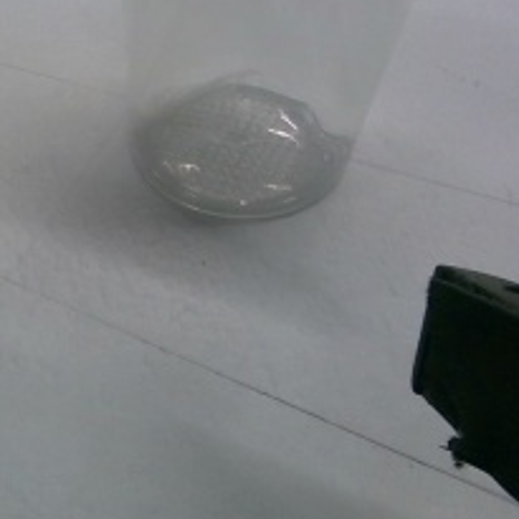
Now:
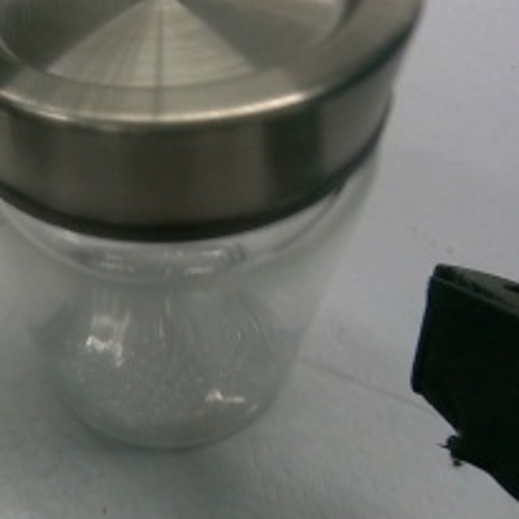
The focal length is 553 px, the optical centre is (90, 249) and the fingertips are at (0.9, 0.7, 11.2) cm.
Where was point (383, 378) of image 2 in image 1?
[424, 170]
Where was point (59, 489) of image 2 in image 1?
[164, 252]
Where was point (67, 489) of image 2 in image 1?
[171, 252]
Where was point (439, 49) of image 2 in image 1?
out of view
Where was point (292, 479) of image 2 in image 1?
[354, 239]
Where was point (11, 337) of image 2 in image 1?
[109, 155]
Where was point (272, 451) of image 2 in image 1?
[336, 220]
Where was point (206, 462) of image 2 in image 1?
[284, 228]
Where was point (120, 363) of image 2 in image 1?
[203, 164]
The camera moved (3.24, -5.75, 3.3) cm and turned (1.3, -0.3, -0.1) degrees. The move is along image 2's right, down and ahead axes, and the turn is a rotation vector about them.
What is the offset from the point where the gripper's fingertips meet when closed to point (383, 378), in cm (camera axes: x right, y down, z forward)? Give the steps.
Same point in image 1: (424, 170)
Lens distortion: small
Without the rotation = (424, 170) rotated by (-1.3, 0.3, 0.1) degrees = (427, 183)
Disparity in y = 183 - 378 = -195 px
Pixels from centre = 183 - 249 = -66 px
Depth = (focal length · move down - pixels from centre · move ahead) / disparity = (553 · (-5.75) - (-66) · 3.3) / (-195) = (-3179.75 - (-217.8)) / (-195) = -2961.95 / (-195) = 15.2 cm
Right of the camera = (x - centre x) · depth / focal length = (383 - 90) · 15.2 / 553 = 8.1 cm
Down from the camera = (y - centre y) · depth / focal length = (378 - 249) · 15.2 / 553 = 3.5 cm
From the fingertips = (right, down, depth) - fingertips = (8.1, 3.5, 15.2) - (0.9, 0.7, 11.2) = (7.2, 2.8, 4.0) cm
Between the fingers? no
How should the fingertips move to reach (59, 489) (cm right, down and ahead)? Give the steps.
Same point in image 1: (164, 252)
Lens distortion: small
Without the rotation = (164, 252) rotated by (-1.3, 0.3, 0.1) degrees = (167, 265)
Disparity in y = 265 - 489 = -224 px
Pixels from centre = 265 - 249 = 16 px
Depth = (focal length · move down - pixels from centre · move ahead) / disparity = (553 · (-5.75) - 16 · 3.3) / (-224) = (-3179.75 - 52.8) / (-224) = -3232.55 / (-224) = 14.4 cm
Right of the camera = (x - centre x) · depth / focal length = (59 - 90) · 14.4 / 553 = -0.8 cm
Down from the camera = (y - centre y) · depth / focal length = (489 - 249) · 14.4 / 553 = 6.2 cm
From the fingertips = (right, down, depth) - fingertips = (-0.8, 6.2, 14.4) - (0.9, 0.7, 11.2) = (-1.7, 5.5, 3.2) cm
Between the fingers? no
